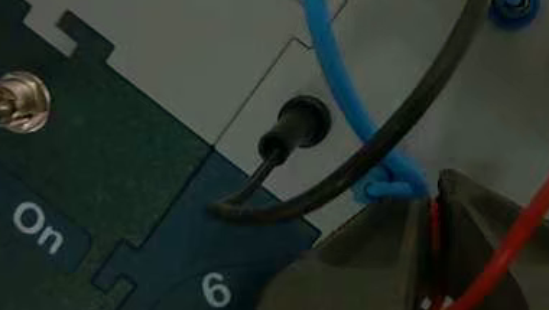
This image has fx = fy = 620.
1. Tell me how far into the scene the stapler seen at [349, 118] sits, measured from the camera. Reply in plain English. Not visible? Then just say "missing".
missing
2. the spot at [103, 120] or the grey socket panel seen at [367, 29] nearer to camera
Reply in plain English. Not visible? Then just say "missing".
The grey socket panel seen at [367, 29].
3. What's the distance from my viewpoint to the spot at [197, 82]? Reply in plain English.
Approximately 16.6 cm.
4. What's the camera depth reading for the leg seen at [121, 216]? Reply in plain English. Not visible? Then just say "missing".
missing
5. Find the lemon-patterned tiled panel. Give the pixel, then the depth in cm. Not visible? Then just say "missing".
missing
